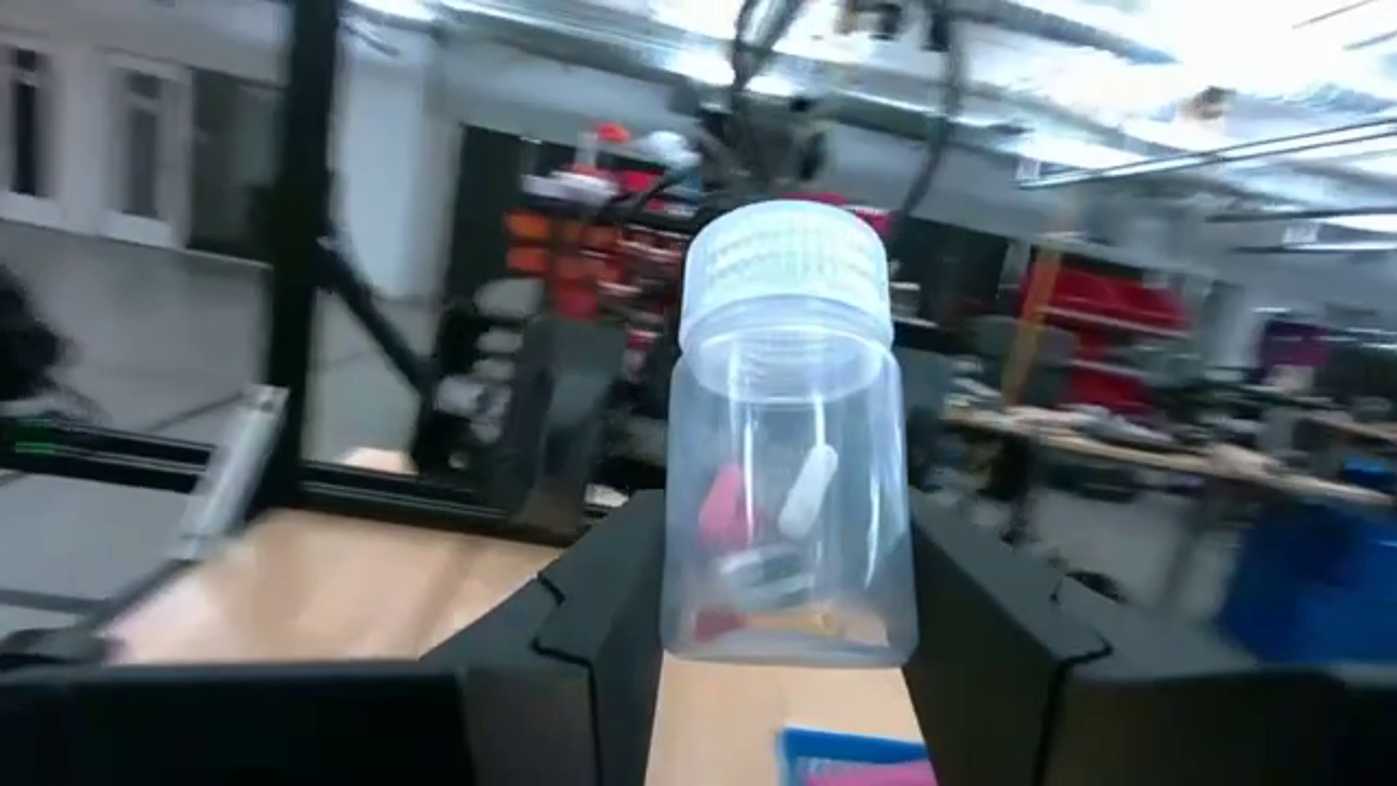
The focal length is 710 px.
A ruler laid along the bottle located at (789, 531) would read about 6.4 cm.
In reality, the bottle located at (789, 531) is 3.2 cm wide.
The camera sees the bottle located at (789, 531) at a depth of 8.7 cm.
